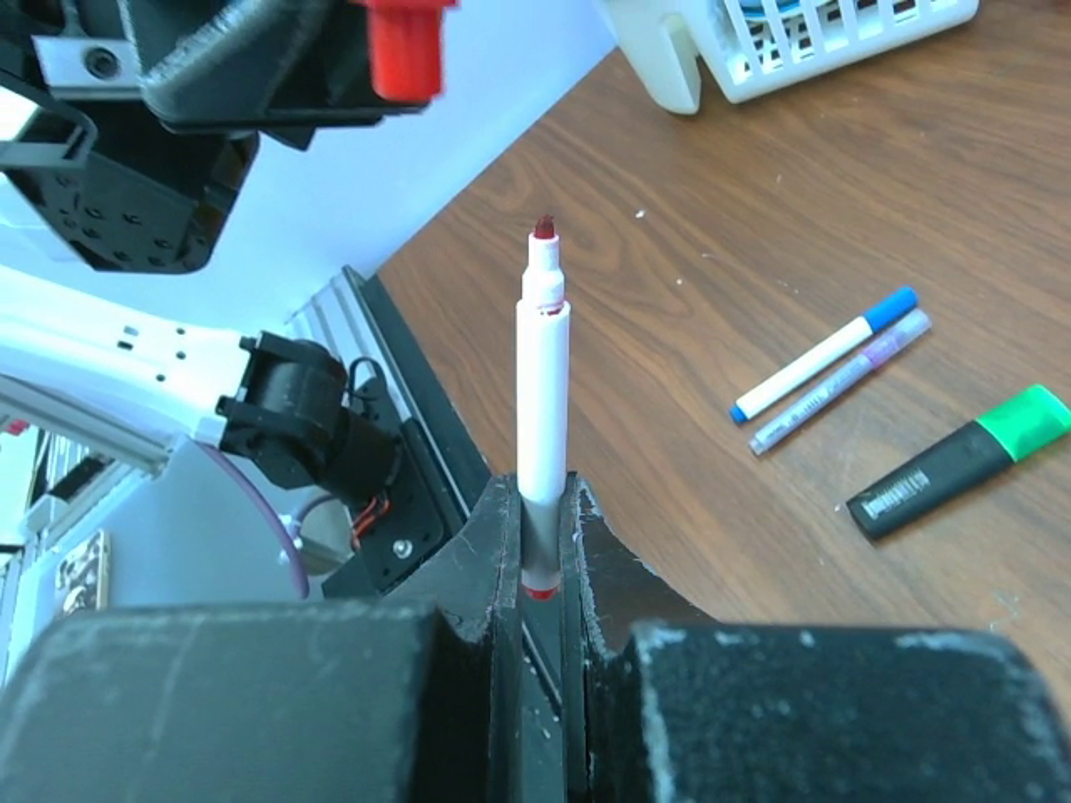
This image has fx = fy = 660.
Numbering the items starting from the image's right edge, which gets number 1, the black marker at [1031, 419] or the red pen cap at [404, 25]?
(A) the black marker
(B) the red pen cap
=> A
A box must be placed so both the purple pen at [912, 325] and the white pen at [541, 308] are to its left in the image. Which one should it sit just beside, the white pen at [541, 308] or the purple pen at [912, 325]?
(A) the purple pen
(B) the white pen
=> A
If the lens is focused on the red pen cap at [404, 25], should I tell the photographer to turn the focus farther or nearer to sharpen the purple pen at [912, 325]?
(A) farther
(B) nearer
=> A
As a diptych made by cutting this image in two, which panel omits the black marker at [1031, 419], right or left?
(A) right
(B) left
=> B
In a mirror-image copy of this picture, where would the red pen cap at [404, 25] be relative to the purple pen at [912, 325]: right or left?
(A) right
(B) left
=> A
